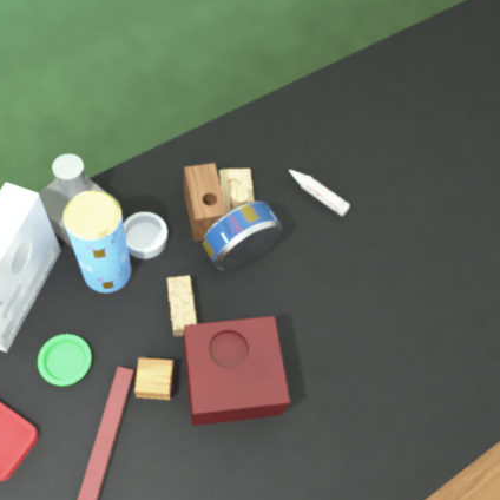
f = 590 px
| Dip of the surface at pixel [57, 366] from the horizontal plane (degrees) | 0 degrees |
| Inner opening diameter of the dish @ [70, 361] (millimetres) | 44 millimeters |
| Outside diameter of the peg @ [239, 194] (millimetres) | 19 millimeters |
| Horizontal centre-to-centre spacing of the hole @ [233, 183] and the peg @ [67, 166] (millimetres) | 185 millimeters |
